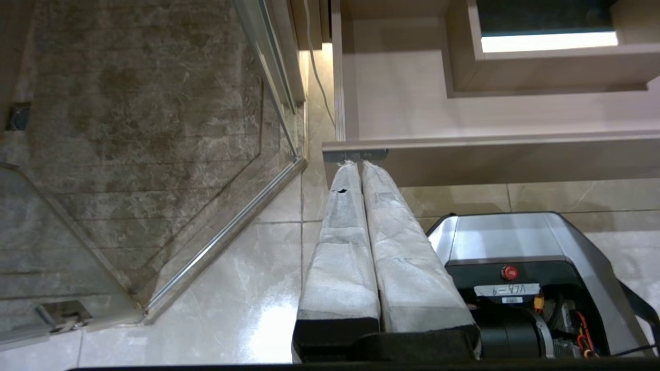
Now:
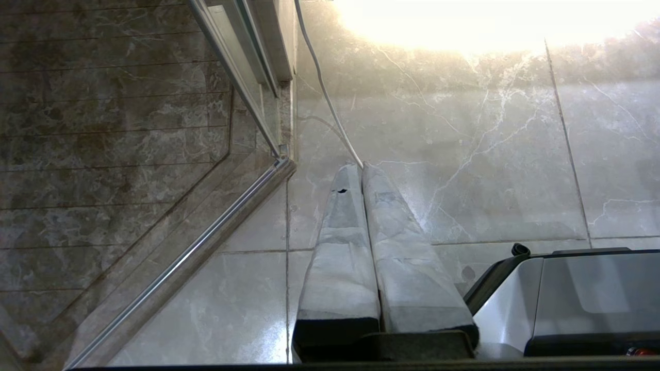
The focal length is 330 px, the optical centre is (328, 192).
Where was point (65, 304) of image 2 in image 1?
[148, 257]
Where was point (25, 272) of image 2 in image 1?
[119, 235]
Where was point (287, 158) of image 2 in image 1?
[302, 157]
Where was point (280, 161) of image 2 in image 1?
[297, 159]
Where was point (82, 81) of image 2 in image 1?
[151, 100]
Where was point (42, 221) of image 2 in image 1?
[128, 200]
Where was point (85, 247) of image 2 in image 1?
[160, 218]
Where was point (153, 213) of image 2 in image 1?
[207, 195]
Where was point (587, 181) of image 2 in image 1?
hidden
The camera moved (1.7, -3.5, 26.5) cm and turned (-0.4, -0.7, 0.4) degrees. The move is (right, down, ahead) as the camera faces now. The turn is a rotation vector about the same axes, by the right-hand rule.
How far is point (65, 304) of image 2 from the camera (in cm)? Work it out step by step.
In image 1: (148, 257)
Lens distortion: small
Without the rotation = (148, 257) rotated by (0.4, 0.7, -0.4) degrees = (154, 255)
Parallax in x = 154 - 65 = 89 px
Pixels from centre = 154 - 328 = -174 px
Depth = (focal length * move right - pixels from centre * move ahead) / parallax = (330 * 1.7 - (-174) * 26.5) / 89 = (561 - (-4611)) / 89 = 5172 / 89 = 58.1 cm
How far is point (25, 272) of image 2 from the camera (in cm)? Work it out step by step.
In image 1: (119, 235)
Lens distortion: small
Without the rotation = (119, 235) rotated by (0.4, 0.7, -0.4) degrees = (125, 234)
Parallax in x = 125 - 25 = 100 px
Pixels from centre = 125 - 328 = -203 px
Depth = (focal length * move right - pixels from centre * move ahead) / parallax = (330 * 1.7 - (-203) * 26.5) / 100 = (561 - (-5379.5)) / 100 = 5940.5 / 100 = 59.4 cm
